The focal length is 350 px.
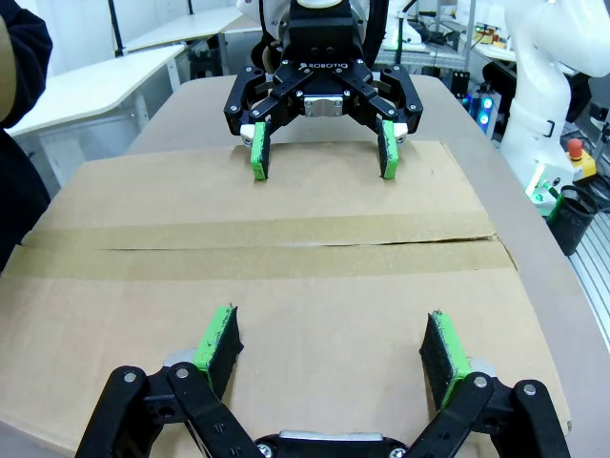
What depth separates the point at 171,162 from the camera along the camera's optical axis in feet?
0.908

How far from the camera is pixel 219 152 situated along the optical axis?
0.282 meters

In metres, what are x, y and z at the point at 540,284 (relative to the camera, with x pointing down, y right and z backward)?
(0.051, 0.238, -0.291)

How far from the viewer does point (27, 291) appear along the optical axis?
0.572 feet

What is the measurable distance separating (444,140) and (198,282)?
43.5cm

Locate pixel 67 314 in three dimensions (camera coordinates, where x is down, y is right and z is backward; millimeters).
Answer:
(47, -138, -164)

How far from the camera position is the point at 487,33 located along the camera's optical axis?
1349mm

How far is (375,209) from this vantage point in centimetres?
21.8

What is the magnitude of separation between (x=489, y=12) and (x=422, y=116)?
1310 mm

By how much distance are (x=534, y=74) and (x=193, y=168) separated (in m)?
0.557

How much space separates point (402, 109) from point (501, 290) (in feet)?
0.519

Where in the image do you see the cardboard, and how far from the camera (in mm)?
(315,297), 170 mm

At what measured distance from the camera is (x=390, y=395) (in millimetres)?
130

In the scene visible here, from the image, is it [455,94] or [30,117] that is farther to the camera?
[455,94]

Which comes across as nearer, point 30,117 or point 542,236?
point 542,236

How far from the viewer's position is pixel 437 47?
140.0 centimetres

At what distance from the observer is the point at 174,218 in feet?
0.729

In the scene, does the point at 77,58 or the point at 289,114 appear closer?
the point at 289,114
